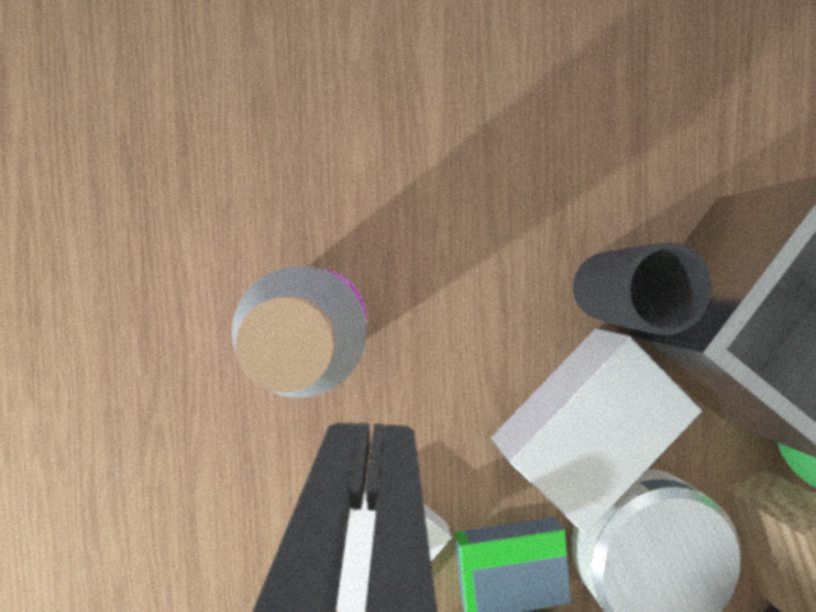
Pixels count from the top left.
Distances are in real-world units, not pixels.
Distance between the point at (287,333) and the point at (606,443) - 179 millimetres
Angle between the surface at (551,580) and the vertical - 90°
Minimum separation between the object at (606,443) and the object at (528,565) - 10 millimetres
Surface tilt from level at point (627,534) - 0°
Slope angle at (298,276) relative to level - 62°
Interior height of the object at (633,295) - 55 millimetres
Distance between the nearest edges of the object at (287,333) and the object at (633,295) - 119 millimetres
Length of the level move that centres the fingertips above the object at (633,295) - 141 millimetres
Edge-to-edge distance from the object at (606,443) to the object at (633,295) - 4 millimetres
